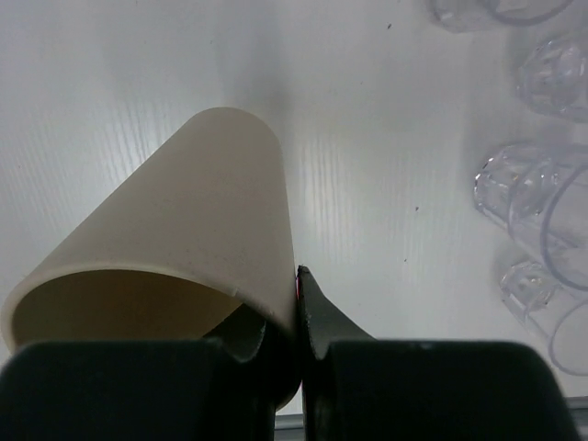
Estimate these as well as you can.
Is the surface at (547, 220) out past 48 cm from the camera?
No.
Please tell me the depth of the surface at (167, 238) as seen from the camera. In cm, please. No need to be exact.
9 cm.
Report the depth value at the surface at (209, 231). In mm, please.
93 mm.
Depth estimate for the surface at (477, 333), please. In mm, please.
317 mm.
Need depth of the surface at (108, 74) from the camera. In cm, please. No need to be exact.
24 cm.
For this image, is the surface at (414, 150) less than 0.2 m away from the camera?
No.
